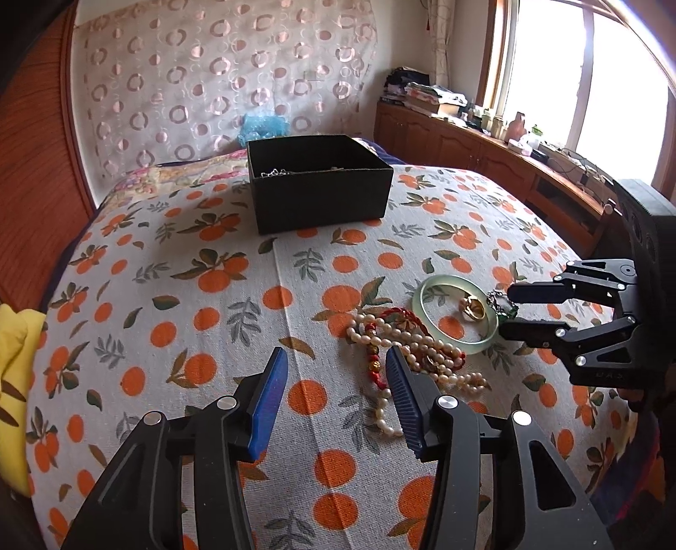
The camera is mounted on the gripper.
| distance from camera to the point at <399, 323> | 0.17 meters |
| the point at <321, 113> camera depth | 1.72 meters |
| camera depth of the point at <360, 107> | 1.79 meters |
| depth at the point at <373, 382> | 0.14 meters |
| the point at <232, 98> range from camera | 1.41 meters |
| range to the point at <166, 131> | 1.34 meters |
